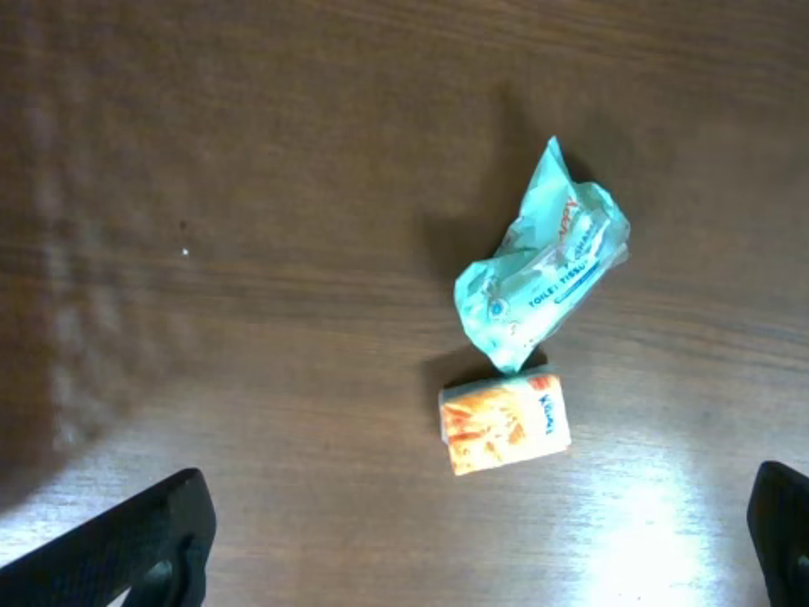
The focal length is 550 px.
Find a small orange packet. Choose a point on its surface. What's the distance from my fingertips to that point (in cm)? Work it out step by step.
Where the fingertips would meet: pixel (480, 498), depth ≈ 9.5 cm
Small orange packet: pixel (504, 427), depth ≈ 33.3 cm
Forward = object depth - fingertip depth = 33.3 - 9.5 = 23.8 cm
Right of the fingertips ≈ 1.2 cm
Down from the fingertips ≈ 4.0 cm
Total distance = √(forward² + right² + down²) = √(23.8² + 1.2² + 4.0²) = 24.2 cm
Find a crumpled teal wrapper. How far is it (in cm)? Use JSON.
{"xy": [545, 277], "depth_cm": 29.4}
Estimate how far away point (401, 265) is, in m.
0.327
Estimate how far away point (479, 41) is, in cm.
30.1
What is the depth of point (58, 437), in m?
0.328
